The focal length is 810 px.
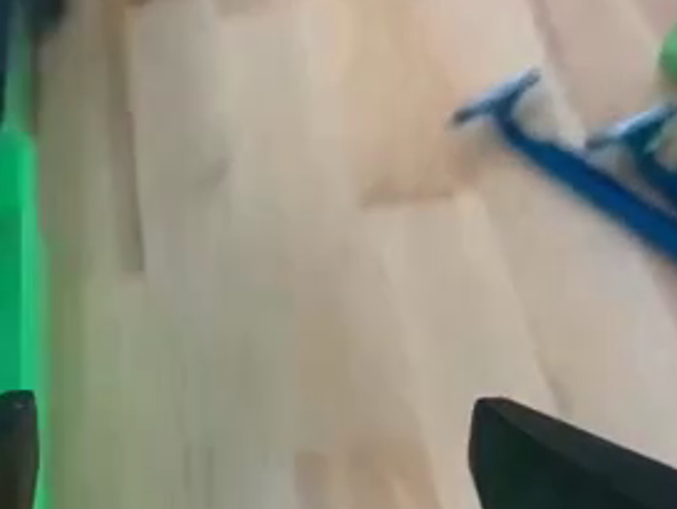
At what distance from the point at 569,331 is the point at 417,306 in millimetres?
50

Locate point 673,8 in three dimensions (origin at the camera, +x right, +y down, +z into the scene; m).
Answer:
(0.138, -0.103, 0.375)

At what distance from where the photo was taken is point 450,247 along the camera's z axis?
12.26 inches

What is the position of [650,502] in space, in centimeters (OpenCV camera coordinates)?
(2.8, 2.3, 8.0)

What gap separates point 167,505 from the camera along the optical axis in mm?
257

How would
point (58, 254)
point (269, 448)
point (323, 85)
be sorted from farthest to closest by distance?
1. point (323, 85)
2. point (58, 254)
3. point (269, 448)

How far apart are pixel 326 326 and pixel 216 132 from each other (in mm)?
105

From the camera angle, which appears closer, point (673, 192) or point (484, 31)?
point (673, 192)

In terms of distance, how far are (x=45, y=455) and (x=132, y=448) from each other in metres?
0.031

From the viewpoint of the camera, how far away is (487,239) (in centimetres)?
31.3

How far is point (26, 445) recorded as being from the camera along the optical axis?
92 millimetres

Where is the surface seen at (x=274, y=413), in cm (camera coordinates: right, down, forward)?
(-2.3, 5.5, 27.5)

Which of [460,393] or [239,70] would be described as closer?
[460,393]

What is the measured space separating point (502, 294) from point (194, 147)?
139 millimetres

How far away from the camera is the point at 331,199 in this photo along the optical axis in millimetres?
325

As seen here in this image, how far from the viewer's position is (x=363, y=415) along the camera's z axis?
0.275 m

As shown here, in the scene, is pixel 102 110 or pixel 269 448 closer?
pixel 269 448

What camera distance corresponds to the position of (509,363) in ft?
0.937

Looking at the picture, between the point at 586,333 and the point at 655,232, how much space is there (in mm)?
46

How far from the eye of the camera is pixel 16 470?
0.089 meters

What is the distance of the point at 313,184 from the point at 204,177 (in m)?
0.045

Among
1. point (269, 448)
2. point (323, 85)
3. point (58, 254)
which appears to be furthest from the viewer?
point (323, 85)

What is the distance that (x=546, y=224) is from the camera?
12.45 inches
